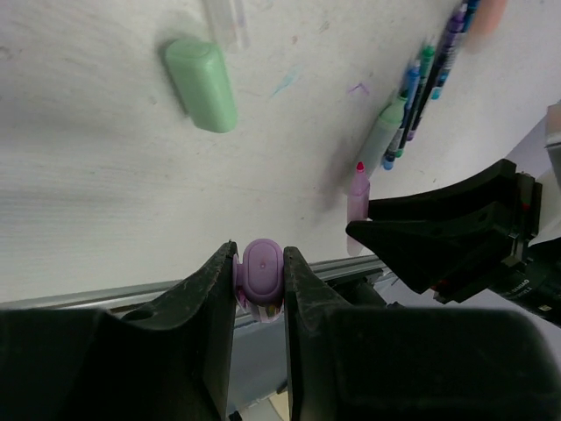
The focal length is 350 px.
Which has the lower depth value, the point at (215, 388) or the point at (107, 257)?
Answer: The point at (215, 388)
Work out how far the point at (498, 170) is from the camera's viewpoint.
Answer: 23.5 centimetres
Can you tell me whether the point at (266, 112) or the point at (335, 110) is closer to the camera?
Answer: The point at (266, 112)
So how far away from us is the point at (295, 164) in this picture?
Answer: 25.7 centimetres
